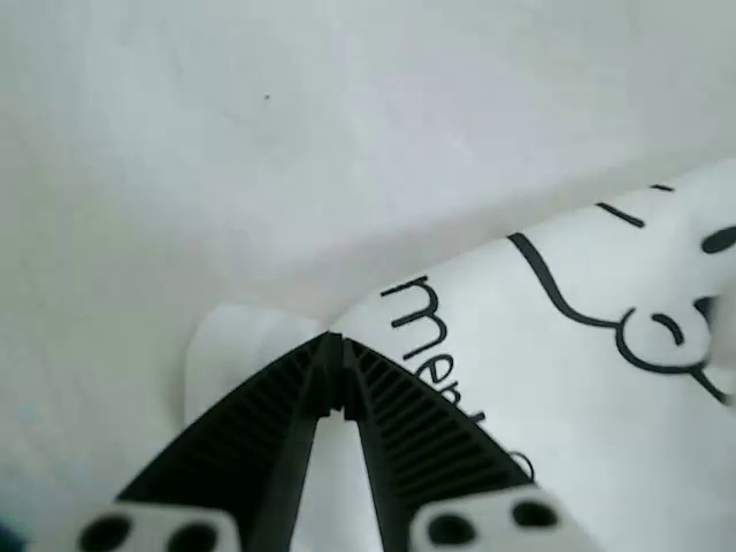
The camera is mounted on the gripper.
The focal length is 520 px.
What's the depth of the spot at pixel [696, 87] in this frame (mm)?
138
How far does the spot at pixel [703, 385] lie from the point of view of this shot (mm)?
152
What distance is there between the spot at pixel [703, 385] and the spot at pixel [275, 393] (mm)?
126
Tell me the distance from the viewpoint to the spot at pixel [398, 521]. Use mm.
79
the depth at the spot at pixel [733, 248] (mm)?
143
